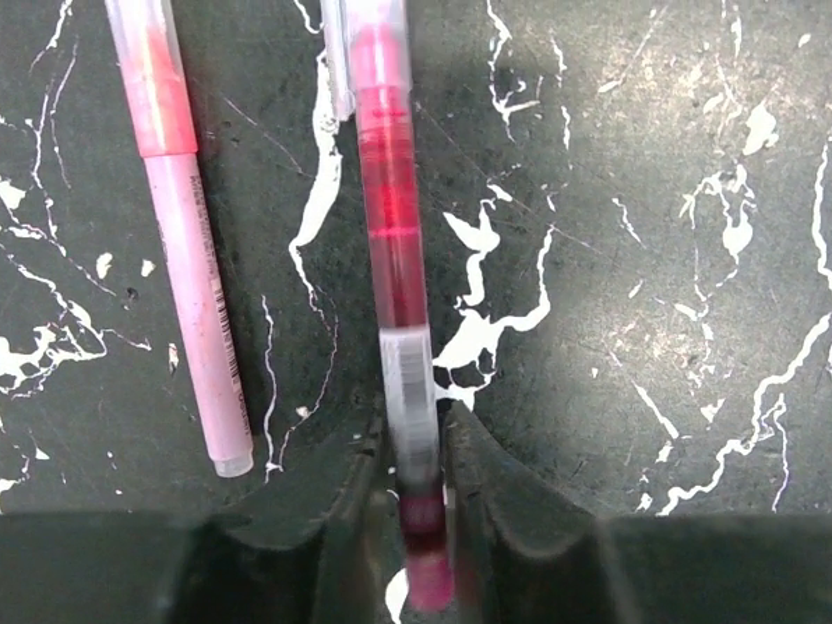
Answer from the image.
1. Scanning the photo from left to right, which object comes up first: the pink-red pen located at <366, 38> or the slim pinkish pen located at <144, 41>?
the slim pinkish pen
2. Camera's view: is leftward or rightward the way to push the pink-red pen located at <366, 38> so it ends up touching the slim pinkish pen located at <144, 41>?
leftward
